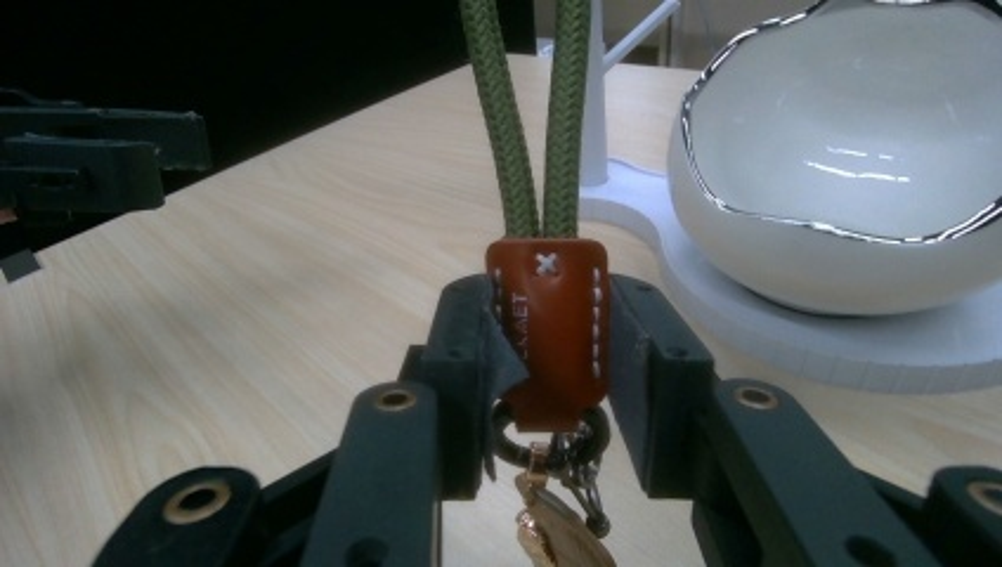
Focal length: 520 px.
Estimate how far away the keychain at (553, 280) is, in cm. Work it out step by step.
Real span ≈ 1.9 cm
Opposite edges: (491, 285), (605, 277)
Apparent span = √((605 - 491)² + (285 - 277)²) = 114 px
Distance = focal length × real span / apparent span = 520 × 1.9 / 114 = 8.7 cm
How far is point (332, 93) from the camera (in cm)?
61.0
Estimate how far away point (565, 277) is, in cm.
8.2
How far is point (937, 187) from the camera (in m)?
0.209
